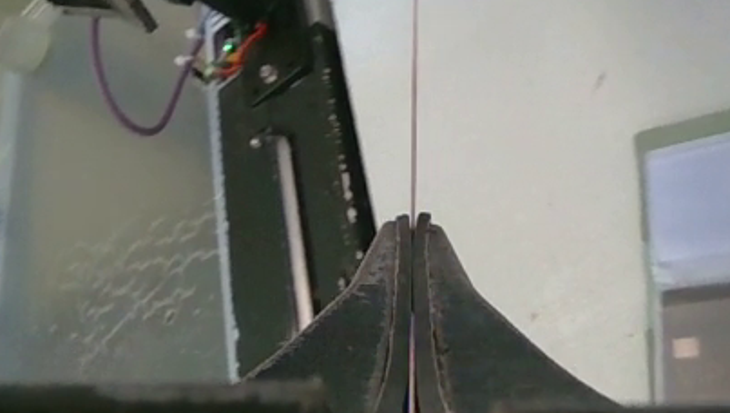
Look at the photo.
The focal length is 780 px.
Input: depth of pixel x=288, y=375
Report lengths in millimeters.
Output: 80 mm
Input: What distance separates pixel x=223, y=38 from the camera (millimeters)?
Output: 680 mm
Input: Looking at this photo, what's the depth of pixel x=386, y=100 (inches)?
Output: 21.0 in
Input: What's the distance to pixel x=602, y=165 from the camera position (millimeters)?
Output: 405 mm
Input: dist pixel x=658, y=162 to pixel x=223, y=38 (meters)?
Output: 0.421 m
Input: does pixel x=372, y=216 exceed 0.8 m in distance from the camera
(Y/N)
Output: N
